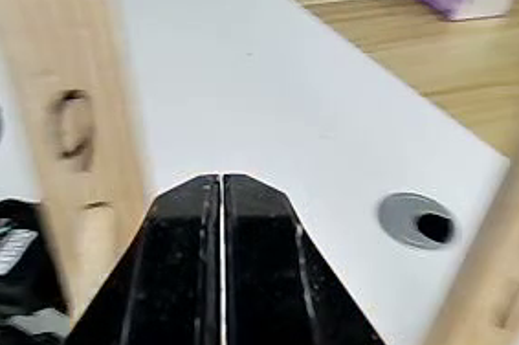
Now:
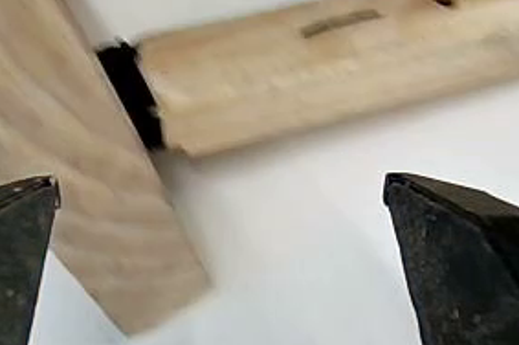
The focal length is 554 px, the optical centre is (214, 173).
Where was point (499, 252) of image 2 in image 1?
on the gripper
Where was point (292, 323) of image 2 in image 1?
out of view
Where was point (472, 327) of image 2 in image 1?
on the gripper
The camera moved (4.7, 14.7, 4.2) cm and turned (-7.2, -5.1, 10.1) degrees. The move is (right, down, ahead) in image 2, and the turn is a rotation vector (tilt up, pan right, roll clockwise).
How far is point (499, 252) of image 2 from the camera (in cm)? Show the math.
Match in image 1: it moves with the camera, so can't triangulate
Depth by eye ≈ 6.5 cm
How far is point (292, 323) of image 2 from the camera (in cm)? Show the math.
Match in image 1: out of view, so can't triangulate
Depth by eye ≈ 13.8 cm
